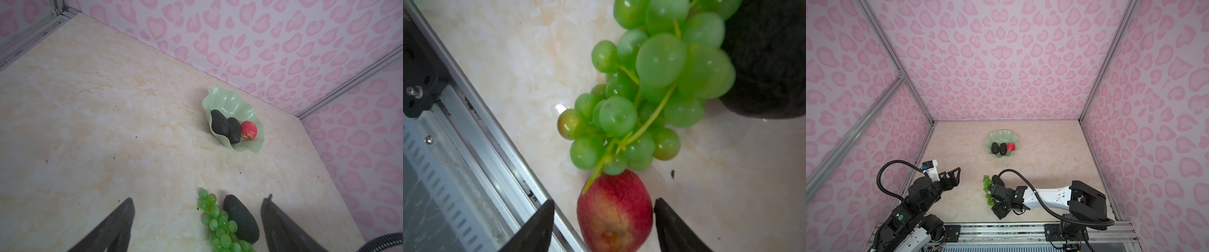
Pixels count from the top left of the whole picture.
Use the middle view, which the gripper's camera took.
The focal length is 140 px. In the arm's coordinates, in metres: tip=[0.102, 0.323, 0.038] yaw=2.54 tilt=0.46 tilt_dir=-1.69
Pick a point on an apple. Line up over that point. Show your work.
Apple: pixel (614, 214)
Spot straight below the gripper: (601, 206)
Offset right in the image ≈ 0.011 m
Offset up in the image ≈ 0.005 m (measured parallel to the ground, though from here the point appears below the landing spot)
Image right, in the arm's axes = (cos(yaw), sin(yaw)) = (cos(2.54), sin(2.54)) = (-0.824, 0.566)
Image up, in the arm's axes = (-sin(yaw), cos(yaw)) = (-0.566, -0.824)
Move = offset right × image right + offset up × image up = 0.011 × (-0.824, 0.566) + 0.005 × (-0.566, -0.824) = (-0.012, 0.002) m
Goal = tip + move = (0.102, 0.323) + (-0.012, 0.002) = (0.090, 0.325) m
Distance to move = √((-0.012)² + 0.002²) = 0.012 m
Lined up before moving (within 0.02 m)? 0.012 < 0.02, so yes
